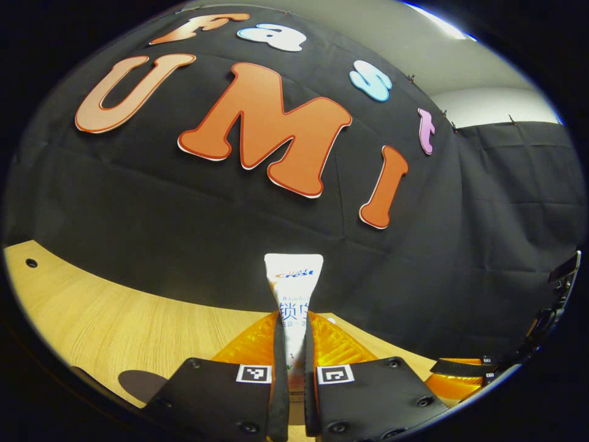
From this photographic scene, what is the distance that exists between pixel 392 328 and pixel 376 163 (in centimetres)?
70.7

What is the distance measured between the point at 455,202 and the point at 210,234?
1.01m

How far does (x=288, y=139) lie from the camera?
0.44 m

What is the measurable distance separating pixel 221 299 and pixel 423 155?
0.99 m

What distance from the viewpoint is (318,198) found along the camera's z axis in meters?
0.52

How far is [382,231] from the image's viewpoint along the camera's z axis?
0.63m

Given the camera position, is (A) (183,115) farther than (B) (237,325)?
No

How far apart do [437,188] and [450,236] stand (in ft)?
0.85

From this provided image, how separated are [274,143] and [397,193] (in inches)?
18.82

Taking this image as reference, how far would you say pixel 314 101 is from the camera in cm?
44.5

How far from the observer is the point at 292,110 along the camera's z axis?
42.6 centimetres

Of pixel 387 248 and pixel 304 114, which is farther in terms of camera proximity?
pixel 387 248

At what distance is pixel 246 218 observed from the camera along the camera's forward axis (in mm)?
447

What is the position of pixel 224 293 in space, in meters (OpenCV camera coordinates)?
(-0.183, 0.211, 0.456)

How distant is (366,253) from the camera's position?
24.10 inches

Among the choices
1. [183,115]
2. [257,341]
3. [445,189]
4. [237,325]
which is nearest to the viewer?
[257,341]

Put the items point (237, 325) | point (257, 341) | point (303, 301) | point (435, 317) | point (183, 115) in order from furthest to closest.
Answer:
point (435, 317)
point (237, 325)
point (183, 115)
point (303, 301)
point (257, 341)

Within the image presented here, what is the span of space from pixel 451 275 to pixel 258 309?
68.7 centimetres

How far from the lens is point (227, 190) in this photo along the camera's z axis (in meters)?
0.41

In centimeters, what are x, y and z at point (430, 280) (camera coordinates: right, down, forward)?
(49.5, 24.3, 56.0)

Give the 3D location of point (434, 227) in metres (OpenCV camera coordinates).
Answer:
(0.571, 0.026, 0.659)

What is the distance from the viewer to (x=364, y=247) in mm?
606

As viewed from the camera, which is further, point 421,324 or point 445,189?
point 445,189
